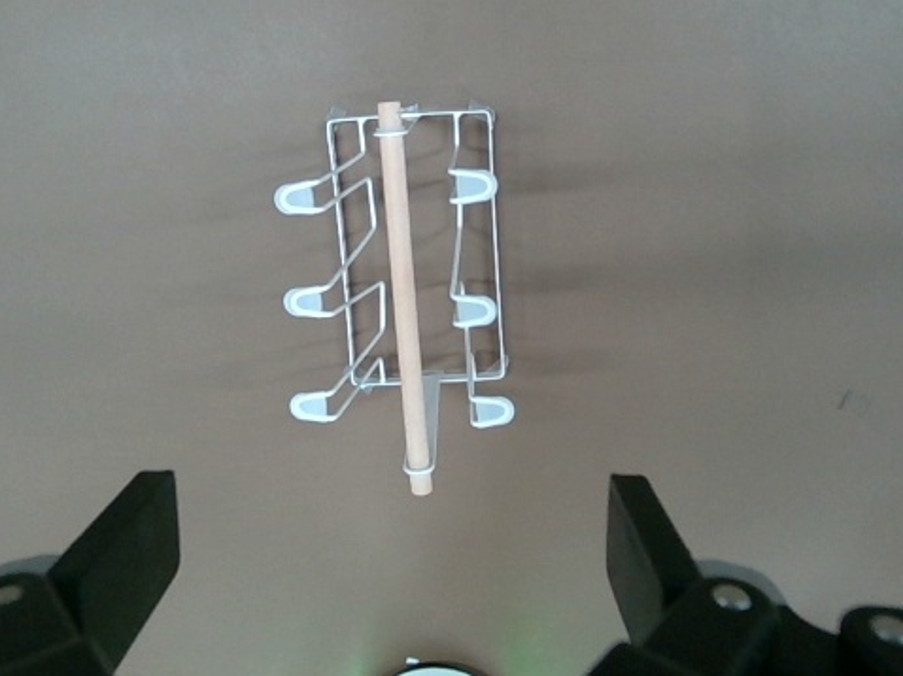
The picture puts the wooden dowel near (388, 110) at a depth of 42 cm.
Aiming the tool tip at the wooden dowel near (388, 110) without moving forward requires 2 cm to the left and 11 cm up.
